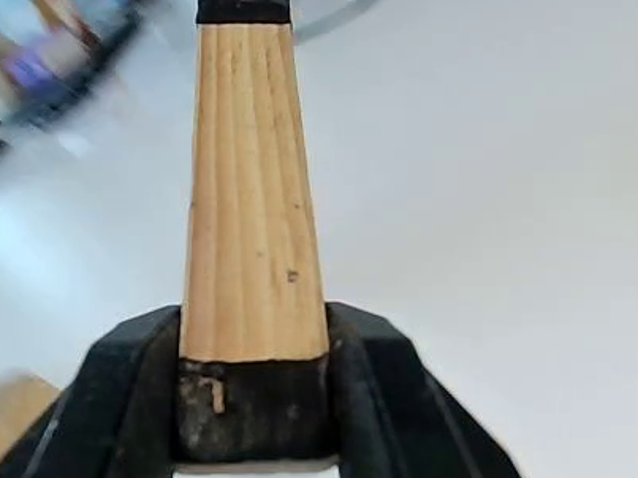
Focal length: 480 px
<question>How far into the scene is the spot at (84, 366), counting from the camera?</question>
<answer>It's 6.8 cm away.</answer>
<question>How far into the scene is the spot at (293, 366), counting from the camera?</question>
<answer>It's 8.2 cm away.</answer>
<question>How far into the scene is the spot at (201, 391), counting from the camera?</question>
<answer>It's 8.0 cm away.</answer>
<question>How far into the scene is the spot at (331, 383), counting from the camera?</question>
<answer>It's 8.1 cm away.</answer>
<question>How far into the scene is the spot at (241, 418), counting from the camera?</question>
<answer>It's 7.7 cm away.</answer>
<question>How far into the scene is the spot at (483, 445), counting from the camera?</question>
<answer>It's 6.2 cm away.</answer>
